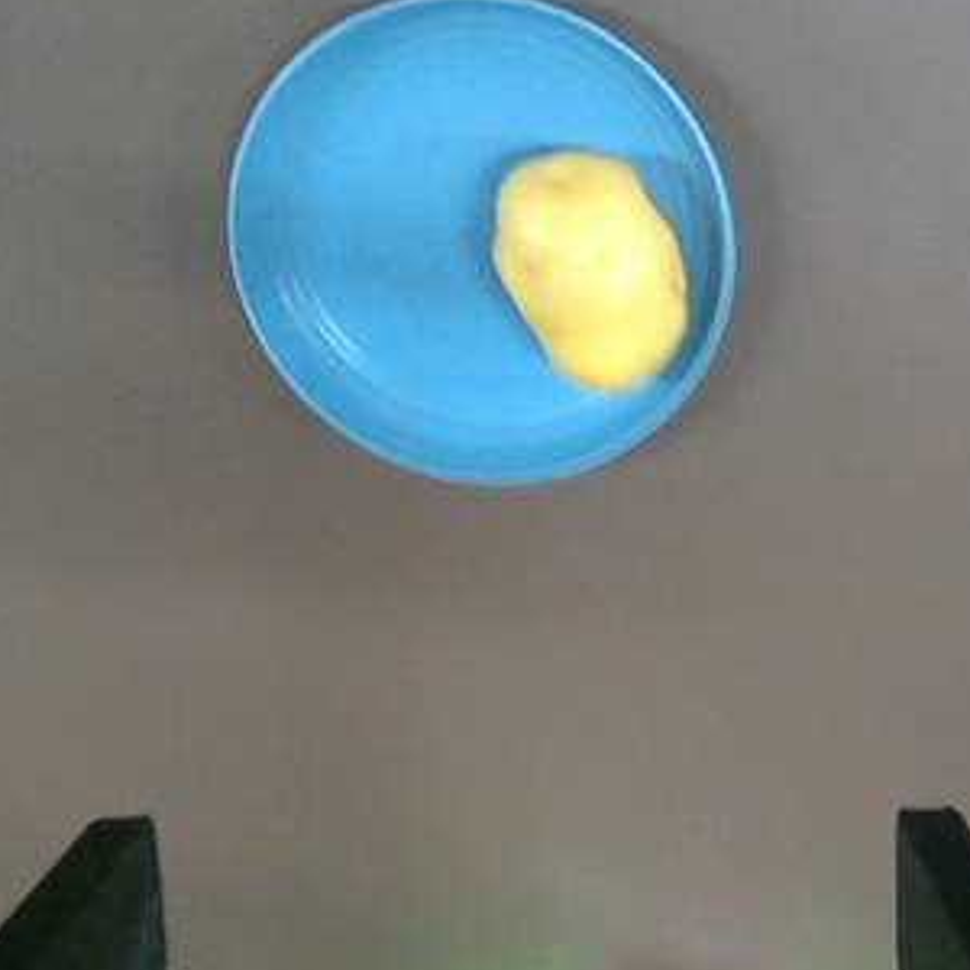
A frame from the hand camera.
Suppose the plate near (379,147) gets the label 'smaller item' and the yellow potato gets 'larger item'. Is that labeling mistaken?
Yes
If you resized a life-size image of the plate near (379,147) to match the actual dimensions of the yellow potato, would you be enlarging it?
No
